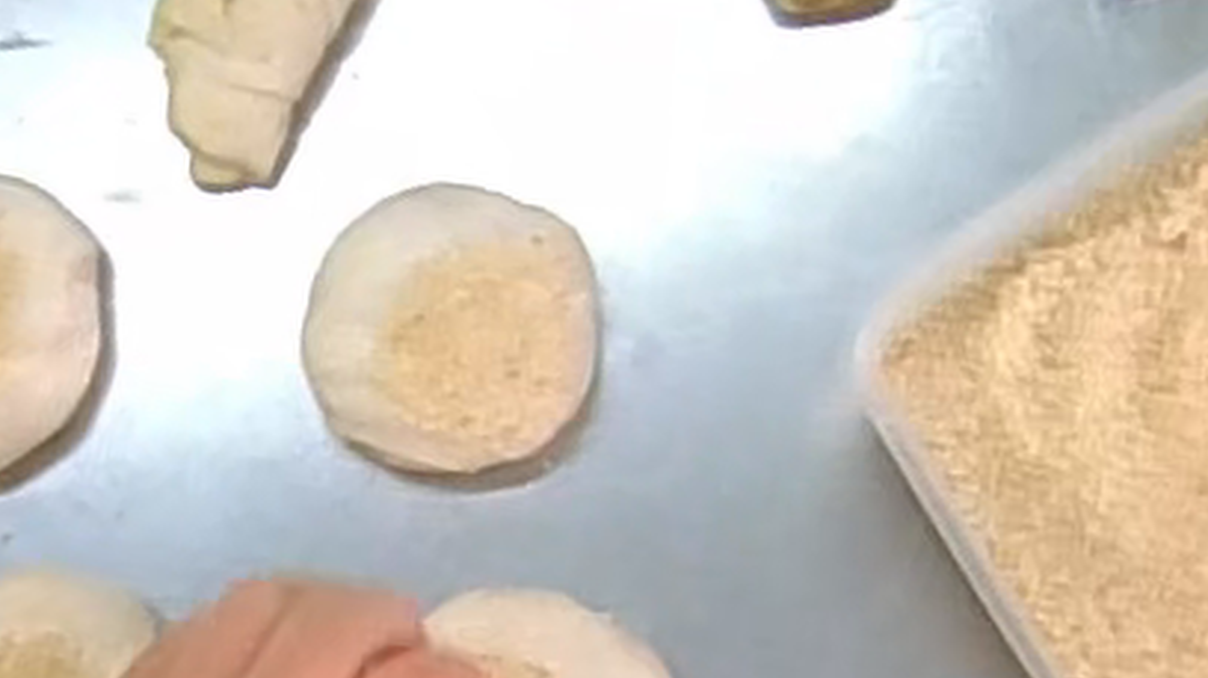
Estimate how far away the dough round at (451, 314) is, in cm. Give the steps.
Opposite edges: (301, 333), (600, 333)
Actual size ≈ 8.0 cm
Size in the image = 600 - 301 = 299 px
Focal length ≈ 1830 px
Depth = focal length · actual size / size in the image = 1830 · 8.0 / 299 = 49.0 cm
